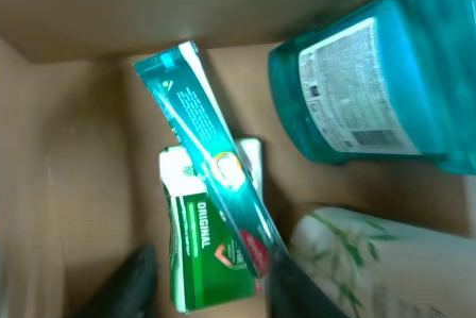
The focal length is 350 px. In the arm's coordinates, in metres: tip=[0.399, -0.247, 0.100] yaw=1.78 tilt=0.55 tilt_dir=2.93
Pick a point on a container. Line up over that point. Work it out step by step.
Container: at (44, 28)
Spot straight below the gripper: (172, 212)
Gap right in the picture ~ -0.056 m
Gap up in the picture ~ 0.077 m
Picture right, in the arm's axes = (cos(yaw), sin(yaw)) = (cos(1.78), sin(1.78)) = (-0.208, 0.978)
Picture up, in the arm's axes = (-sin(yaw), cos(yaw)) = (-0.978, -0.208)
Move = gap right * picture right + gap up * picture up = -0.056 * (-0.208, 0.978) + 0.077 * (-0.978, -0.208) = (-0.064, -0.071) m
New position = tip + move = (0.399, -0.247) + (-0.064, -0.071) = (0.335, -0.318) m
Distance to move = sqrt((-0.064)**2 + (-0.071)**2) = 0.096 m
Lined up before the move (within 0.02 m)? 0.096 >= 0.02, so no
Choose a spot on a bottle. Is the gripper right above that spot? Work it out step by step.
Bottle: at (419, 81)
Spot straight below the gripper: (172, 212)
Gap right in the picture ~ 0.073 m
Gap up in the picture ~ 0.055 m
Picture right, in the arm's axes = (cos(yaw), sin(yaw)) = (cos(1.78), sin(1.78)) = (-0.208, 0.978)
Picture up, in the arm's axes = (-sin(yaw), cos(yaw)) = (-0.978, -0.208)
Move = gap right * picture right + gap up * picture up = 0.073 * (-0.208, 0.978) + 0.055 * (-0.978, -0.208) = (-0.069, 0.060) m
New position = tip + move = (0.399, -0.247) + (-0.069, 0.060) = (0.330, -0.187) m
Distance to move = sqrt((-0.069)**2 + 0.060**2) = 0.091 m
Lined up (within 0.02 m)? 0.091 >= 0.02, so no
